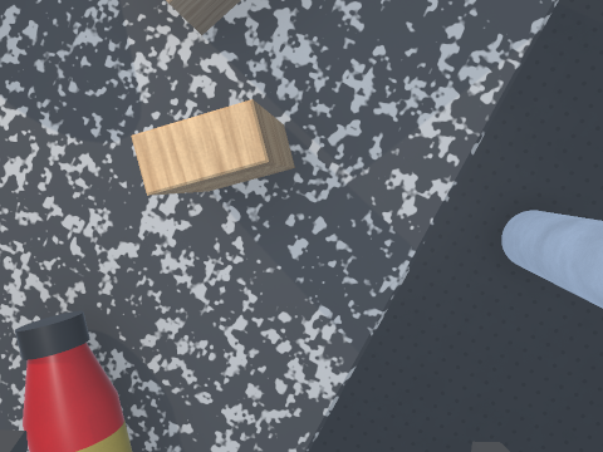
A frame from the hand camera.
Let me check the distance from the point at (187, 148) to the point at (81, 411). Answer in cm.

13.2 cm

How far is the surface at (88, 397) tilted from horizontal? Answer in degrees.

58°

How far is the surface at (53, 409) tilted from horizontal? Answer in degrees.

20°

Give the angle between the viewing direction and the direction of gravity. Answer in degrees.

7°

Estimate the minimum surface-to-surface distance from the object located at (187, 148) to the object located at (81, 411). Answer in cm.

7.8 cm

